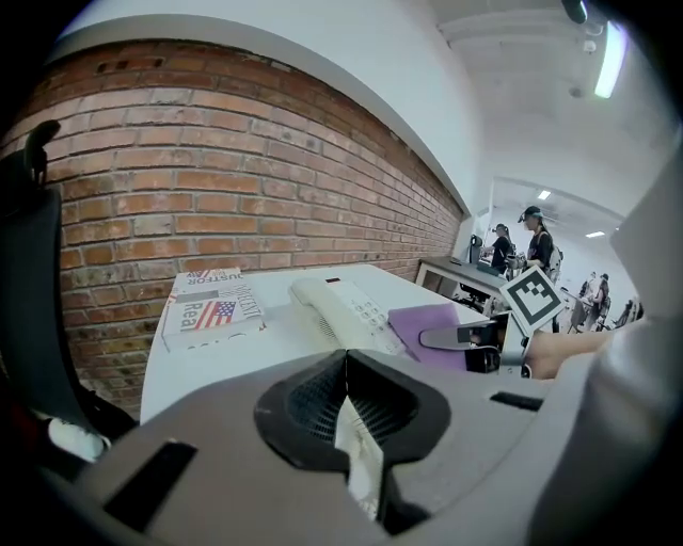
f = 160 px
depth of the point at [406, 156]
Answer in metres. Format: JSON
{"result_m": 0.783}

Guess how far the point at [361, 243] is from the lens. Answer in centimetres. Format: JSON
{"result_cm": 78.5}

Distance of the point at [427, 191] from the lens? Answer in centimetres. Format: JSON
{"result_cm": 107.0}

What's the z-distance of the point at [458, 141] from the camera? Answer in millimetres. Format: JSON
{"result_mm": 922}

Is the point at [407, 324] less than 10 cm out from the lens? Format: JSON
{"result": false}

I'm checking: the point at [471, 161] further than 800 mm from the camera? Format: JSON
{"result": true}

